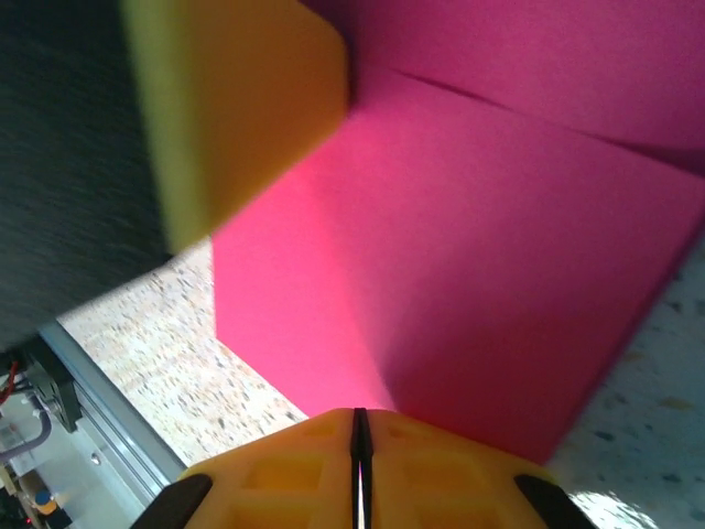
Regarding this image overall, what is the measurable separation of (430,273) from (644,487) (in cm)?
4.8

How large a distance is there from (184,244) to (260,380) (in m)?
0.09

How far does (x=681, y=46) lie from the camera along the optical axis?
0.153 ft

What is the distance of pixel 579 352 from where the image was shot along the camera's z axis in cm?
6.6

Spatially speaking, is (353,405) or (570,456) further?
(353,405)

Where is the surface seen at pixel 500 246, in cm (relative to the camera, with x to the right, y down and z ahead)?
(2.3, -0.4, 6.8)

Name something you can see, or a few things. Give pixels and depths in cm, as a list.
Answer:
- sheet (475,252): 7.2 cm

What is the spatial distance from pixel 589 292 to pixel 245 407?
11.8 cm

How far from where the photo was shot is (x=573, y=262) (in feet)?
0.20

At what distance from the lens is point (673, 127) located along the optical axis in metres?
0.05

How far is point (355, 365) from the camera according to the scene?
0.10 meters

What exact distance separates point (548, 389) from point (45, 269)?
0.07 metres

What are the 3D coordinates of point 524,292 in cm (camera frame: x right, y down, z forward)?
(2.7, 0.4, 6.9)

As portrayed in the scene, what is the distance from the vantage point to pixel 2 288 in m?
0.05

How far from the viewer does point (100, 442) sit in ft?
1.02

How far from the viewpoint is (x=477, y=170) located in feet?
0.22

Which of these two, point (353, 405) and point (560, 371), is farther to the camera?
point (353, 405)

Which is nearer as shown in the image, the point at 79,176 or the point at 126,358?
the point at 79,176
